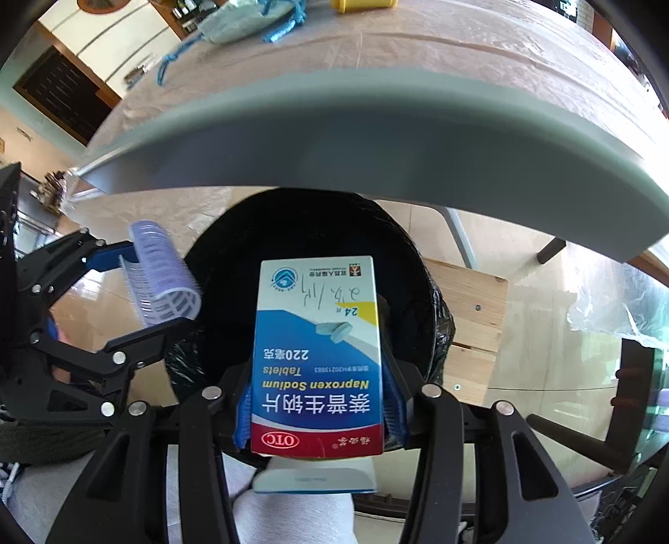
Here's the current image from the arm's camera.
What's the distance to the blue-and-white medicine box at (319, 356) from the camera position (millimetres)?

85

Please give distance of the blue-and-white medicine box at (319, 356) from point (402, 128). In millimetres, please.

72

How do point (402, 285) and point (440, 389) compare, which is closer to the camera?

point (440, 389)

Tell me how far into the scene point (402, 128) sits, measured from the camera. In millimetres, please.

47

